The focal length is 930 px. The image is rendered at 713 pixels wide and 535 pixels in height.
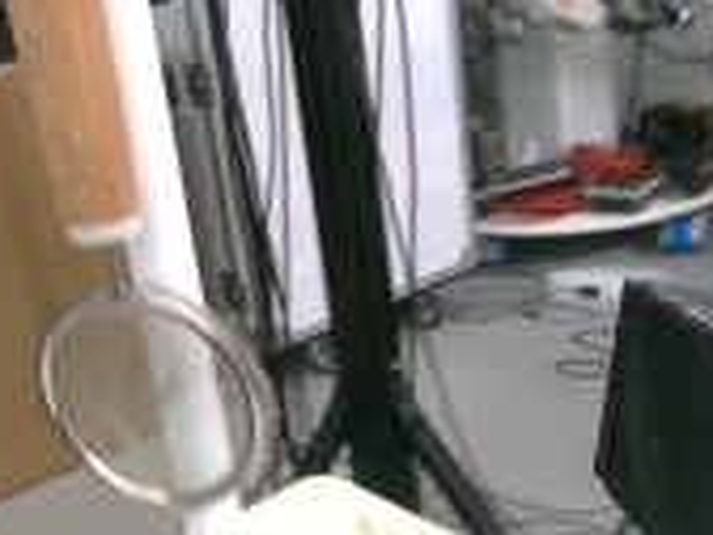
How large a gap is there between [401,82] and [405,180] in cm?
25.3

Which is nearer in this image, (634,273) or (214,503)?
(214,503)

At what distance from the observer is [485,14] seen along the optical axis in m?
2.96

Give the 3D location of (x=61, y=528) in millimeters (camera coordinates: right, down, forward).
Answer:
(-632, 566, 1899)

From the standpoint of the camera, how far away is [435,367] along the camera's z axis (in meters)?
2.38

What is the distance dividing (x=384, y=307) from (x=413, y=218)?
44.06 inches

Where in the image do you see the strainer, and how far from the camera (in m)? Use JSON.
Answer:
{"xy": [154, 401], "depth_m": 0.253}

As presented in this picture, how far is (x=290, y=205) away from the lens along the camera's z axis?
183.5 cm

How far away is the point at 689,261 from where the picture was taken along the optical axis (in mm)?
2884

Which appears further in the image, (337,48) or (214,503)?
(337,48)

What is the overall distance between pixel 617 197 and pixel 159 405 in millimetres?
2861

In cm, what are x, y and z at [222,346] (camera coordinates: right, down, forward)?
(-3.6, 2.1, 24.6)

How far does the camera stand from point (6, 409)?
1.95m

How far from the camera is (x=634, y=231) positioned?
304.0cm

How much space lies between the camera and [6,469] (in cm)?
197.0

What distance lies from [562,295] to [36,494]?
5.023 ft

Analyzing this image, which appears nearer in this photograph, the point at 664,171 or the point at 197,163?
the point at 197,163

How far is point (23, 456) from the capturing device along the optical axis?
199.3 cm
